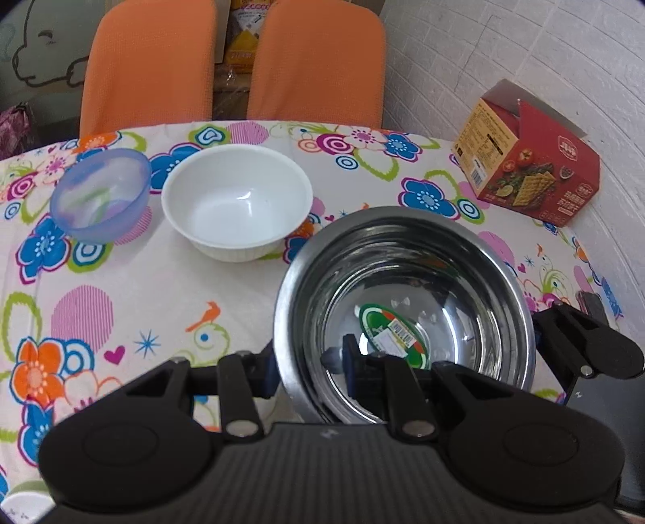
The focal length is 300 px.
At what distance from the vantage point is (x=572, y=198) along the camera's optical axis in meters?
0.365

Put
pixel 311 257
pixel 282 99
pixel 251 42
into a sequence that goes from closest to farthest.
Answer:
1. pixel 311 257
2. pixel 282 99
3. pixel 251 42

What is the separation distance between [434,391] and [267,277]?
170 millimetres

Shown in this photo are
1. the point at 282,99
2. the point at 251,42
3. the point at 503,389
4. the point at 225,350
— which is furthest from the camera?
the point at 251,42

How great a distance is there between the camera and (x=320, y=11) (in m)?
0.567

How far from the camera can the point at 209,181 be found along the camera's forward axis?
0.240m

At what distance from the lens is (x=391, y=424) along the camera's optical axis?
0.208 ft

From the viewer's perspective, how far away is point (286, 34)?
0.583m

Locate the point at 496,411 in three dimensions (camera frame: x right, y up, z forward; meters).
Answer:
(0.041, -0.036, 0.061)

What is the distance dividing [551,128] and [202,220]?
44.6 centimetres

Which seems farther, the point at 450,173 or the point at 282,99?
the point at 282,99

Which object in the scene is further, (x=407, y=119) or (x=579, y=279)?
(x=407, y=119)

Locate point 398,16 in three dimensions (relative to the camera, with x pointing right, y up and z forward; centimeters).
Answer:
(24.2, 93.0, 79.9)

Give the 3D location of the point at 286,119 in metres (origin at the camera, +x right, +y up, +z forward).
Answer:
(-0.127, 0.402, 0.735)

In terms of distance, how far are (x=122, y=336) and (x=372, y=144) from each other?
1.209 ft

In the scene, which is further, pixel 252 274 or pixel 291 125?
pixel 291 125

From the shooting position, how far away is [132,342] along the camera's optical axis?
0.568 feet

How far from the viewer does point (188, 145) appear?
0.297 metres

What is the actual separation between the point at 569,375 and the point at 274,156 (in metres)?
0.265

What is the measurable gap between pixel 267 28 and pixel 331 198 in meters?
0.610

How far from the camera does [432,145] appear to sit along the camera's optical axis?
0.436 m

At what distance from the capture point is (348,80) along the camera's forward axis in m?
0.715

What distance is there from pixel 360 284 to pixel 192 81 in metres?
0.688
